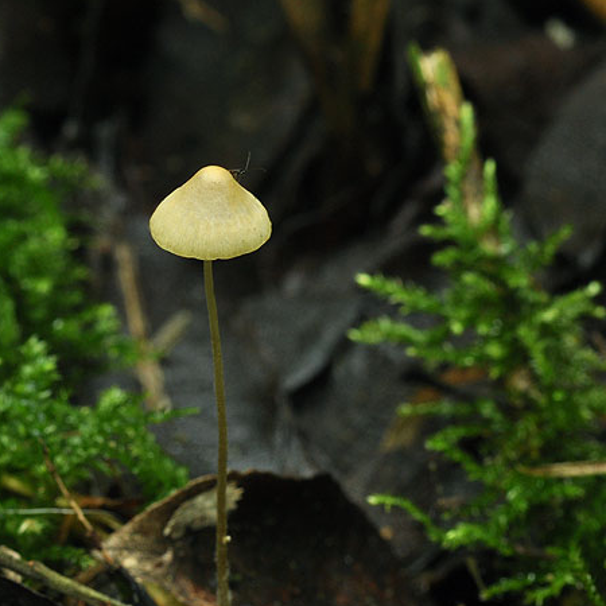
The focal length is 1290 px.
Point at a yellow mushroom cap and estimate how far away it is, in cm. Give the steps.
Position in the image: (210, 218)
Edge pixels: (148, 221), (268, 216)
Apparent size = sqrt((268 - 148)^2 + (221 - 216)^2) = 120 px
Actual size: about 1.2 cm
Depth = focal length * actual size / apparent size = 1290 * 1.2 / 120 = 12.9 cm
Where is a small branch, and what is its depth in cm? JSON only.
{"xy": [26, 567], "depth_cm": 13.8}
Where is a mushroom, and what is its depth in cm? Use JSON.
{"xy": [209, 240], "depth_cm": 12.2}
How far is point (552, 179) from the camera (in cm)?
19.7
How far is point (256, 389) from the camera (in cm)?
19.2
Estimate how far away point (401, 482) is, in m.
0.17
